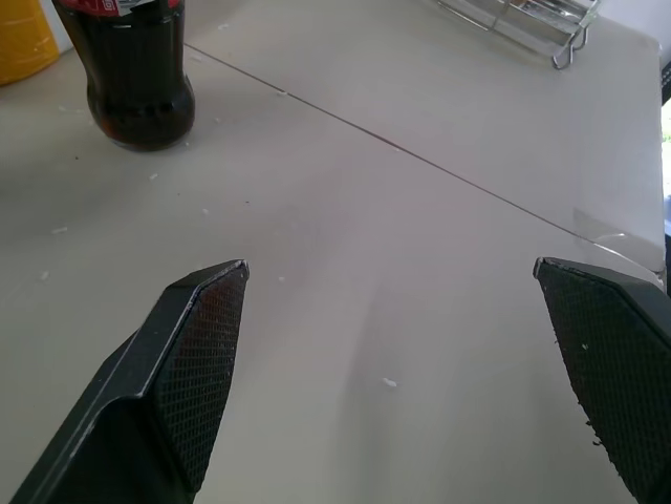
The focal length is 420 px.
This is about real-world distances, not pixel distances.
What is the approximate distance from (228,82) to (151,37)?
110 millimetres

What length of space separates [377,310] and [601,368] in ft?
0.493

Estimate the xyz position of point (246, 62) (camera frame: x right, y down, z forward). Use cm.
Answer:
(-6.5, -14.8, 32.2)

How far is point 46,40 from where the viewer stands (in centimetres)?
24.1

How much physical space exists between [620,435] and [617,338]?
0.016 metres

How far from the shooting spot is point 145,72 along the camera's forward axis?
0.683 ft

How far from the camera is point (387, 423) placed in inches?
7.40

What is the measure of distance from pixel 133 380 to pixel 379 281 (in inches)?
7.25

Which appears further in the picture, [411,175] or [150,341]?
[411,175]

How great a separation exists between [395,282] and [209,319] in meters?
0.170

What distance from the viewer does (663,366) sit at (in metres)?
0.061

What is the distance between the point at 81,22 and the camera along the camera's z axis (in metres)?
0.182

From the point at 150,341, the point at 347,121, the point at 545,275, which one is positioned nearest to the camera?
the point at 150,341

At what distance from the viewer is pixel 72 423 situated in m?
0.054

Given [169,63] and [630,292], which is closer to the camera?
[630,292]

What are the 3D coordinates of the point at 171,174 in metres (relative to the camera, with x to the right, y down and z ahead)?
(-0.094, -0.045, 0.245)

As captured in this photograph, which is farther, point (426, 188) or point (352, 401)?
point (426, 188)

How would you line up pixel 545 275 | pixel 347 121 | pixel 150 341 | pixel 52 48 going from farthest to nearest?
pixel 347 121 → pixel 52 48 → pixel 545 275 → pixel 150 341

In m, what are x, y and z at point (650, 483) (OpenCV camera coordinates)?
(0.049, 0.036, 0.063)

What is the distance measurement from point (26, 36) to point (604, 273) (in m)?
0.298

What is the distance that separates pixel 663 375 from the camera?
0.061 meters

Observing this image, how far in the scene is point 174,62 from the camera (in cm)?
21.7

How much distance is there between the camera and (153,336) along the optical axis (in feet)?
0.212
